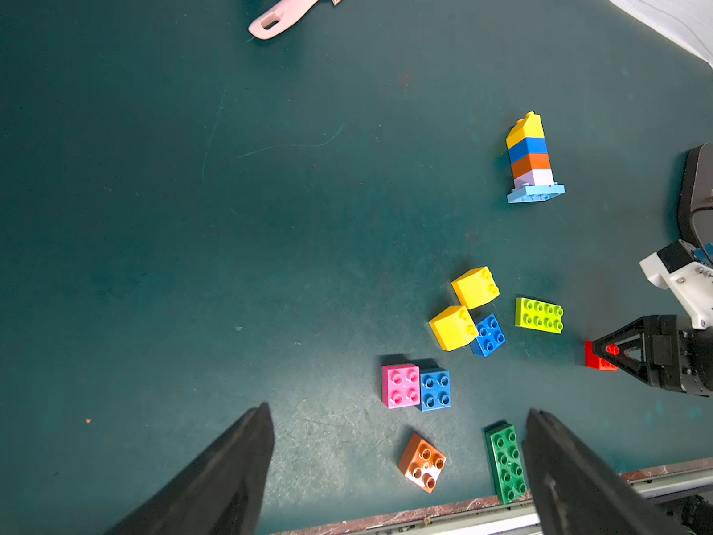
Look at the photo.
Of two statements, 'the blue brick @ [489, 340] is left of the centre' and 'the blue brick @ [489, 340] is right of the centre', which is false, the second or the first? The first
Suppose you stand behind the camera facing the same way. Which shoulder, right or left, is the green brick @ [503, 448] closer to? Right
